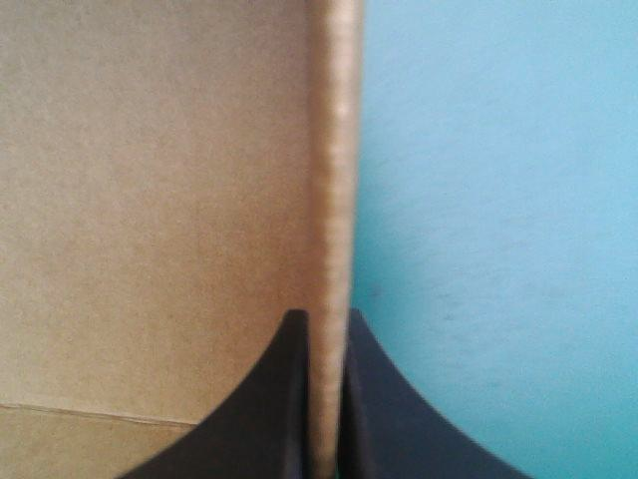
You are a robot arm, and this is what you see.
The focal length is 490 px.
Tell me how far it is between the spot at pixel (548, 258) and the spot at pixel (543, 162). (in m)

0.054 metres

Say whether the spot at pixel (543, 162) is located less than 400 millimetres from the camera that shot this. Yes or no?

Yes

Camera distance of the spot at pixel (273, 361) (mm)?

92 millimetres

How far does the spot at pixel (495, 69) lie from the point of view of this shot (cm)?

27.2 centimetres

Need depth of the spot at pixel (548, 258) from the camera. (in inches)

10.8 inches

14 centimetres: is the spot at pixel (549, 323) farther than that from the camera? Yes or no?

Yes

